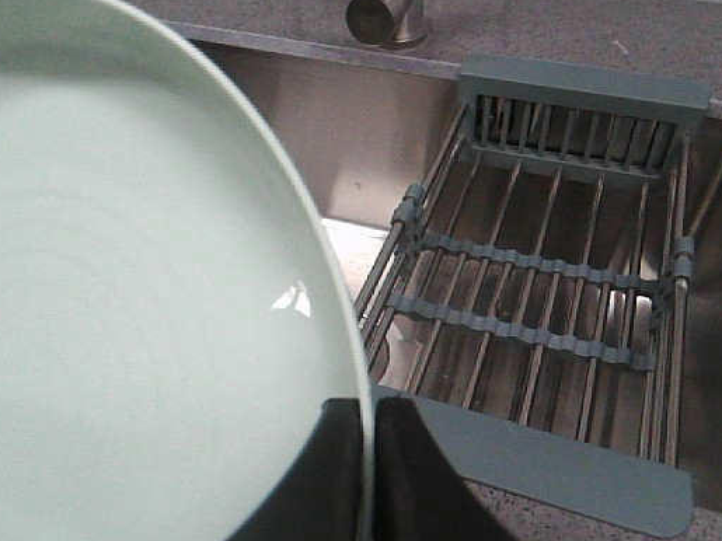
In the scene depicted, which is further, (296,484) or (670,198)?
(670,198)

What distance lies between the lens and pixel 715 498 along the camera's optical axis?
32.2 centimetres

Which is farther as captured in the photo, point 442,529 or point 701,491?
point 701,491

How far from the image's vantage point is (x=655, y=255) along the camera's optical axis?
1.710 feet

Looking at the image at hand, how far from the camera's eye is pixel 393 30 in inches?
21.83

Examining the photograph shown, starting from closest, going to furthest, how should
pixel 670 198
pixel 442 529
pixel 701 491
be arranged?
1. pixel 442 529
2. pixel 701 491
3. pixel 670 198

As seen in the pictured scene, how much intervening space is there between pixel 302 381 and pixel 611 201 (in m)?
0.497

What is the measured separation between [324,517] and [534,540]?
0.800 feet

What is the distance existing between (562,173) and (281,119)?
277mm

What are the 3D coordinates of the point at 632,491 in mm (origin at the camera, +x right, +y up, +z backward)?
(118, -96, -303)

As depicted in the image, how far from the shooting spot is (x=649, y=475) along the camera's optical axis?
31.0 cm

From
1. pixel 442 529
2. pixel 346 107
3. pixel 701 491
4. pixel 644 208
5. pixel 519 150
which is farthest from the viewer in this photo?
pixel 346 107

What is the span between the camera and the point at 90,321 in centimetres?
15.6

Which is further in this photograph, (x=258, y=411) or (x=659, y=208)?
(x=659, y=208)

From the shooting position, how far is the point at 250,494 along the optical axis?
0.467 ft

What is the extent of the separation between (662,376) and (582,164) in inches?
9.63

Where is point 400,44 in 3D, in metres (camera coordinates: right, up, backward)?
(0.034, 0.200, -0.616)

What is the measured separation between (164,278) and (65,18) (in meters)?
0.057

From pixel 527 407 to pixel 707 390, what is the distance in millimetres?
101

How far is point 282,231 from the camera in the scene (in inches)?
5.69

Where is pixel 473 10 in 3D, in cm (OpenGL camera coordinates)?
(10.6, 24.6, -65.9)

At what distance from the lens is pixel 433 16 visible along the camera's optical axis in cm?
65.7

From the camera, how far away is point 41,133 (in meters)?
0.161
